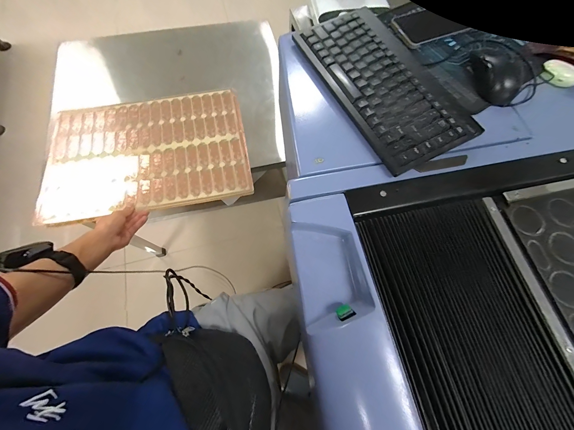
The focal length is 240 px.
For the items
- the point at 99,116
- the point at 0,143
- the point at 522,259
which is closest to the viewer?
the point at 522,259

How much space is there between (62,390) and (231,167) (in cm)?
53.3

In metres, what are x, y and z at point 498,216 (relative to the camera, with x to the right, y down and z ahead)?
(0.272, 0.003, 0.312)

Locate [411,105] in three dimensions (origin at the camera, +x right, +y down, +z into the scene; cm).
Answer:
(17.8, -15.7, 34.7)

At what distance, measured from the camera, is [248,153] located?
0.666 m

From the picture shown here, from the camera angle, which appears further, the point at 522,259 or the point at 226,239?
the point at 226,239

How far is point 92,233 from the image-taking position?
468mm

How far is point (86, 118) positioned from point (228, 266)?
836 millimetres

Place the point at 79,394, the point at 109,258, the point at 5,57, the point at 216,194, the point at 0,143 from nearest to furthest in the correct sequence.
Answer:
1. the point at 79,394
2. the point at 216,194
3. the point at 109,258
4. the point at 0,143
5. the point at 5,57

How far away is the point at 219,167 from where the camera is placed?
0.650m

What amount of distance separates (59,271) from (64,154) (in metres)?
0.440

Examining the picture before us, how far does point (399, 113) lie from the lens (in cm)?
34.3

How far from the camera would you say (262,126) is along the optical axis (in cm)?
69.9

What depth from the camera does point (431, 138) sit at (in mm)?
327

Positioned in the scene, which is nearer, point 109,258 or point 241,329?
point 241,329

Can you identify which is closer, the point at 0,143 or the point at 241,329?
the point at 241,329

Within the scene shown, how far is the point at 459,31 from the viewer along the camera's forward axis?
1.398ft

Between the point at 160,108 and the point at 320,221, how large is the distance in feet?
2.176

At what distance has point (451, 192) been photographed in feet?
1.063

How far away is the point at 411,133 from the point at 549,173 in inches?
8.18

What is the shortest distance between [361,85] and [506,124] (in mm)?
232

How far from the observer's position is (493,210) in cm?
31.6

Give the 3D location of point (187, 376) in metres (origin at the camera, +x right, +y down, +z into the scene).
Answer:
(-0.135, 0.220, 0.329)
